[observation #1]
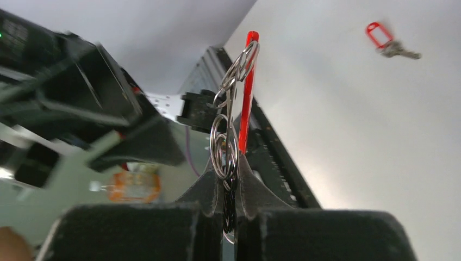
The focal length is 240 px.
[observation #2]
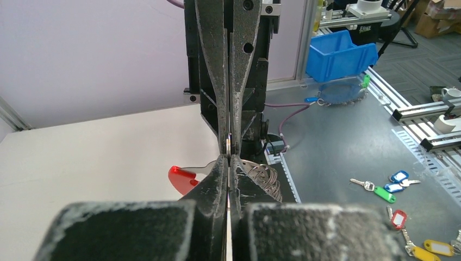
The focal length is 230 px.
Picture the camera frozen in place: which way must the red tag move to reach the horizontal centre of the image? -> Left.
